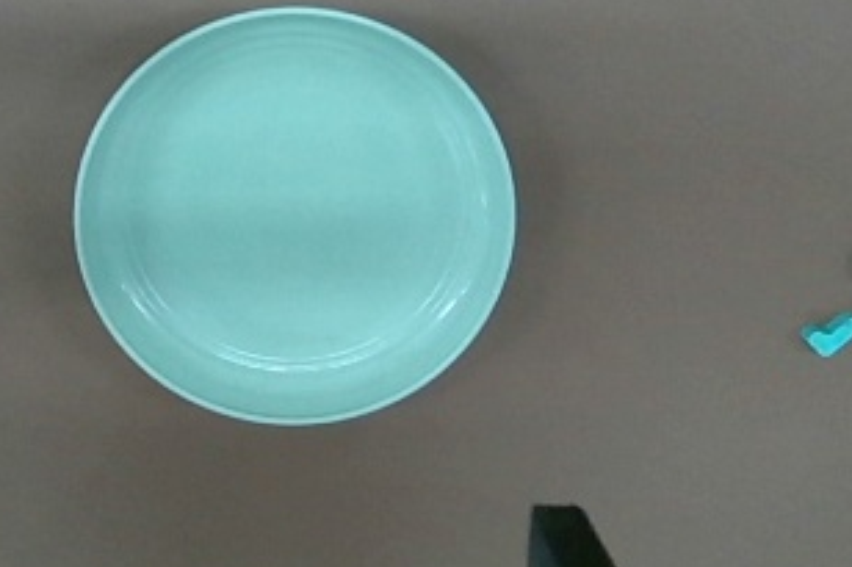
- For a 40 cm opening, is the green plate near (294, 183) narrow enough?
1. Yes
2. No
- 1. Yes
